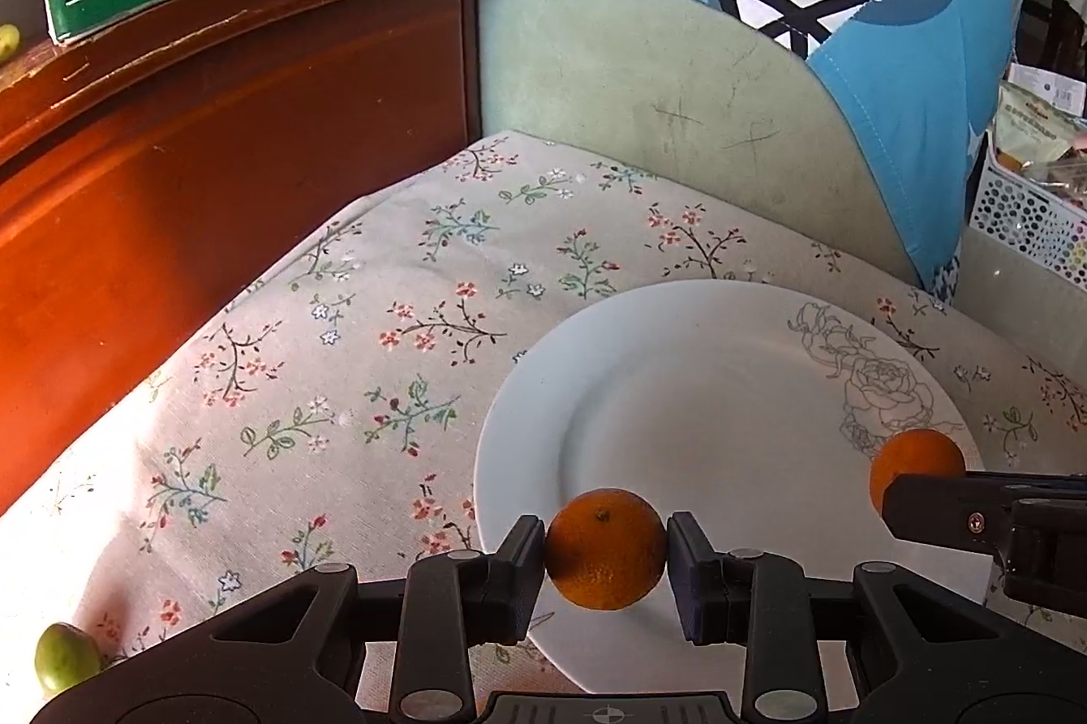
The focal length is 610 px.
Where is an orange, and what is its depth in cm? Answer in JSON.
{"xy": [607, 545], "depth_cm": 13.6}
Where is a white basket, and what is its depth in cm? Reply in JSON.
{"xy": [1048, 230], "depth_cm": 91.0}
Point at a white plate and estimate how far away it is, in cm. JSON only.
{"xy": [746, 405], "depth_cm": 25.1}
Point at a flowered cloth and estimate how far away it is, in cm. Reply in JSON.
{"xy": [314, 428], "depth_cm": 23.8}
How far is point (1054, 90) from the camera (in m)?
0.95
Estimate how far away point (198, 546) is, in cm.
19.4
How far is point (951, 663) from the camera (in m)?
0.06
